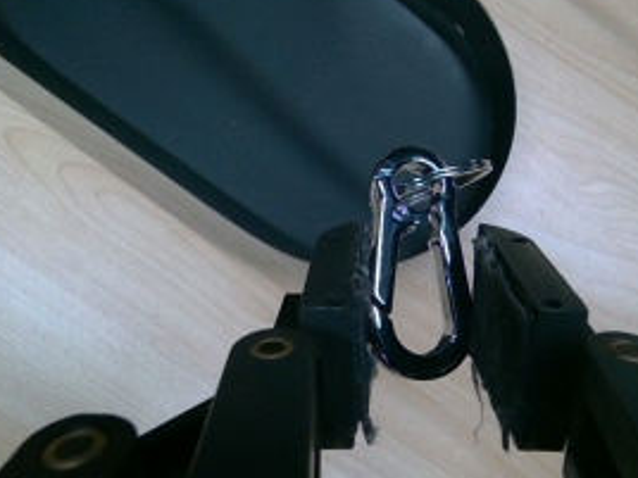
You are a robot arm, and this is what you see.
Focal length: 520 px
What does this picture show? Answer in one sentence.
A shiny metal carabiner with a small ring attached sits between the black jaws of a gripper, with a dark tray on a light wood-grain surface behind it.
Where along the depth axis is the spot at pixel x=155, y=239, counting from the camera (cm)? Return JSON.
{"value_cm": 26.0}
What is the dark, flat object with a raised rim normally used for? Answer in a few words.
Holding or carrying items
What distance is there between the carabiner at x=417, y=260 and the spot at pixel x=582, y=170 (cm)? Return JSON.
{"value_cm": 10.2}
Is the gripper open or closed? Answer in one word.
Open
